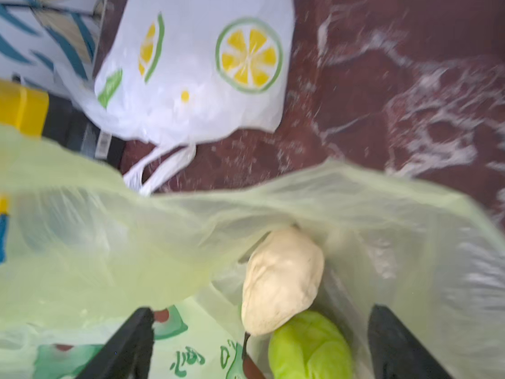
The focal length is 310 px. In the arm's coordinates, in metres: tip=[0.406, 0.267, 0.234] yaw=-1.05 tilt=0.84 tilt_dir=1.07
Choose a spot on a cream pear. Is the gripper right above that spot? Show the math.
Cream pear: at (281, 281)
Going straight down, the gripper lands at: (382, 259)
Gap right in the picture ~ -0.070 m
Gap up in the picture ~ -0.015 m
Picture right, in the arm's axes = (cos(yaw), sin(yaw)) = (cos(-1.05), sin(-1.05)) = (0.498, -0.867)
Picture up, in the arm's axes = (-sin(yaw), cos(yaw)) = (0.867, 0.498)
Move = gap right * picture right + gap up * picture up = -0.070 * (0.498, -0.867) + (-0.015) * (0.867, 0.498) = (-0.048, 0.053) m
Goal = tip + move = (0.406, 0.267) + (-0.048, 0.053) = (0.358, 0.320) m
Length of the move = sqrt((-0.048)**2 + 0.053**2) = 0.072 m
Lined up (within 0.02 m)? 0.072 >= 0.02, so no
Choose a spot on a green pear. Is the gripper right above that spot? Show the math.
Green pear: at (309, 366)
Going straight down, the gripper lands at: (382, 259)
Gap right in the picture ~ -0.052 m
Gap up in the picture ~ -0.075 m
Picture right, in the arm's axes = (cos(yaw), sin(yaw)) = (cos(-1.05), sin(-1.05)) = (0.498, -0.867)
Picture up, in the arm's axes = (-sin(yaw), cos(yaw)) = (0.867, 0.498)
Move = gap right * picture right + gap up * picture up = -0.052 * (0.498, -0.867) + (-0.075) * (0.867, 0.498) = (-0.091, 0.008) m
Goal = tip + move = (0.406, 0.267) + (-0.091, 0.008) = (0.315, 0.275) m
Length of the move = sqrt((-0.091)**2 + 0.008**2) = 0.091 m
Lined up (within 0.02 m)? 0.091 >= 0.02, so no
